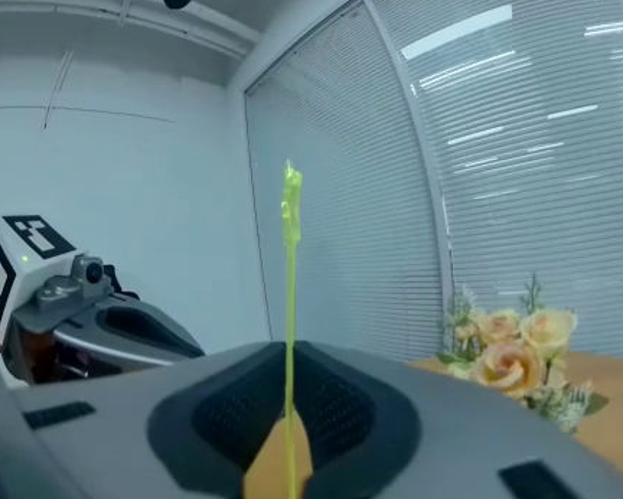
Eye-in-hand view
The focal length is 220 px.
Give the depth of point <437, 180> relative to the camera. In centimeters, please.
The camera is 71.3 centimeters from point <437, 180>.

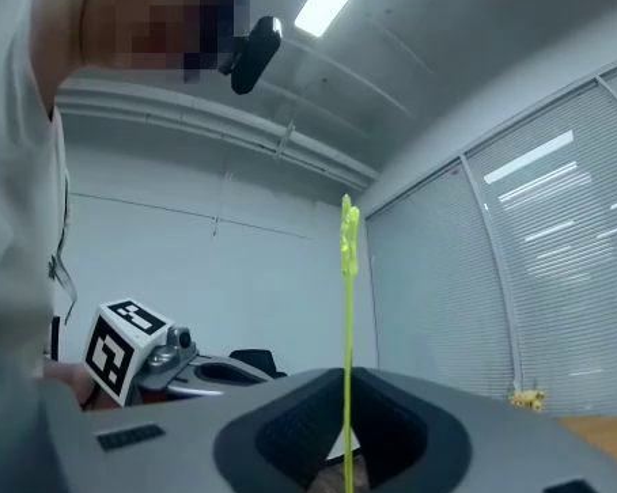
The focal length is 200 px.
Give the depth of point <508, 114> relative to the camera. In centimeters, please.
The camera is 82.4 centimeters from point <508, 114>.

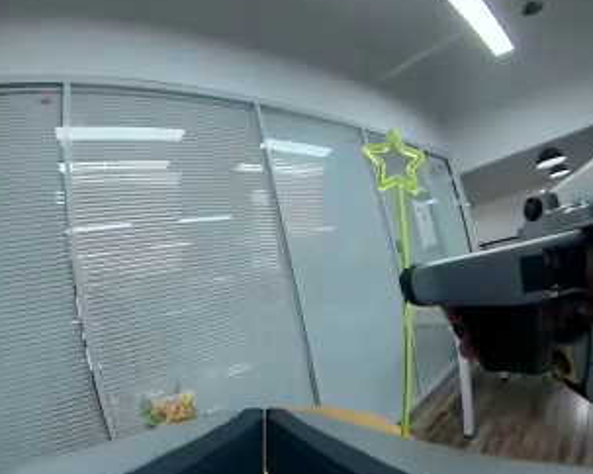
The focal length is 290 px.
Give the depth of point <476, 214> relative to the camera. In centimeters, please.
The camera is 427.5 centimeters from point <476, 214>.

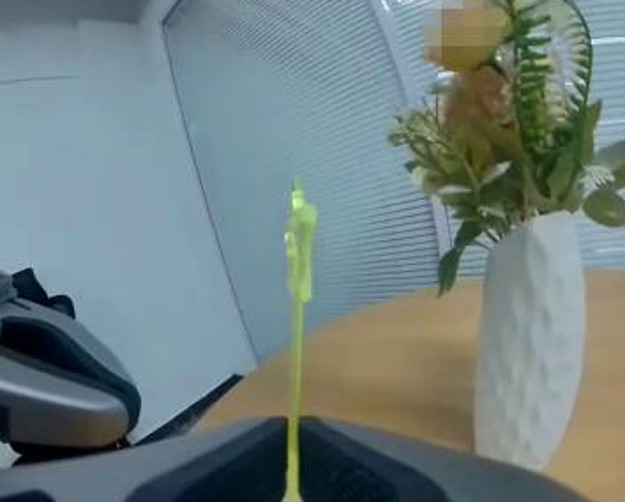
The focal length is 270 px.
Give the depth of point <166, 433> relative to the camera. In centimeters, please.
The camera is 117.3 centimeters from point <166, 433>.

